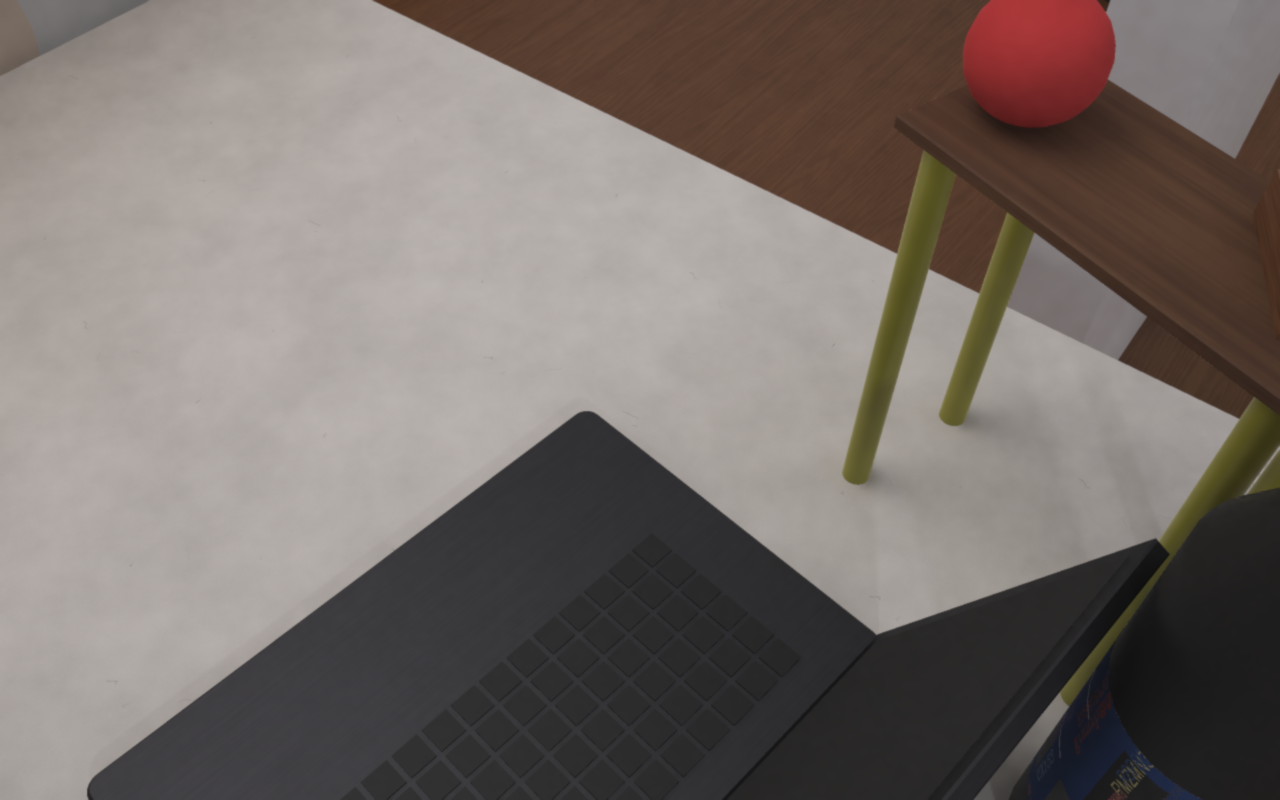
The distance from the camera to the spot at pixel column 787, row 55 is 236.9 cm.
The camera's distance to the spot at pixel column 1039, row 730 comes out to 59.6 cm.
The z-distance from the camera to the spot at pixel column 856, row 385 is 74.7 cm.
